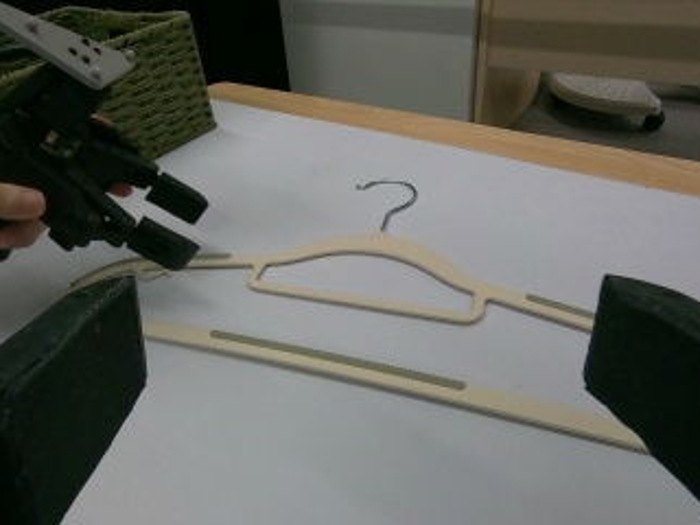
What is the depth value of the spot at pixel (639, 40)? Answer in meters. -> I'd say 1.221 meters.
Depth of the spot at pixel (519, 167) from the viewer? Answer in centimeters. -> About 41.0 centimeters.
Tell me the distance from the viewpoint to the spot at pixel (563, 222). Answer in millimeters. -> The spot at pixel (563, 222) sits about 347 millimeters away.
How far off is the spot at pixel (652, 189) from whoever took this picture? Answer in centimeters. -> Around 36.7 centimeters.
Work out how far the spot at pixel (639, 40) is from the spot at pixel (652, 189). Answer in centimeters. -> Somewhere around 110.6 centimeters.
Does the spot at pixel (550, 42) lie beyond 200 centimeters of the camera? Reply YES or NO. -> NO
